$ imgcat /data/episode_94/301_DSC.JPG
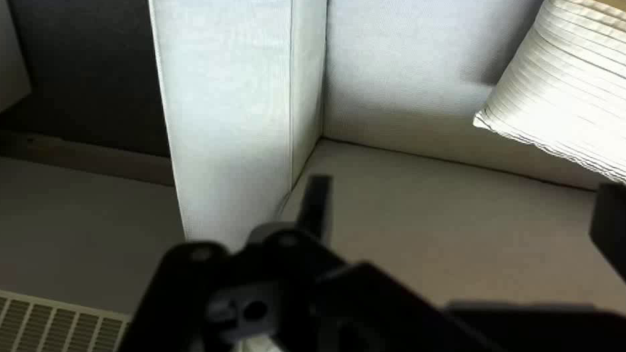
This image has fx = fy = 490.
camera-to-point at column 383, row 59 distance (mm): 819
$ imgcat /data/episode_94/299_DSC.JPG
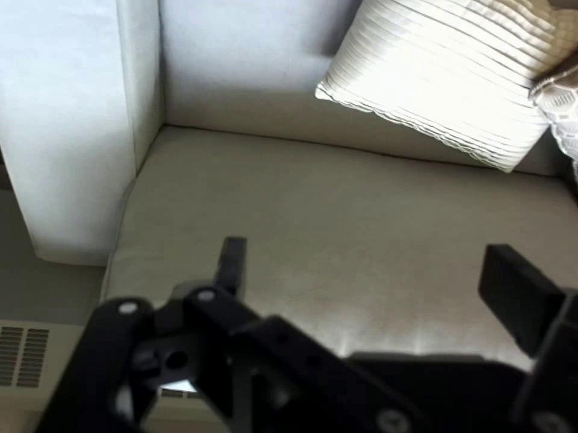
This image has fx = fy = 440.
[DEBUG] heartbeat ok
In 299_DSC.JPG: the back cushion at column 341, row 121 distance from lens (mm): 842
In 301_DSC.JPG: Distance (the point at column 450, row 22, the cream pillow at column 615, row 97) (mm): 267
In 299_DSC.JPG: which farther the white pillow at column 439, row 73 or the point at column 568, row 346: white pillow at column 439, row 73
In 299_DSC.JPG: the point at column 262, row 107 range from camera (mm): 821
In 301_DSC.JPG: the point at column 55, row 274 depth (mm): 1298
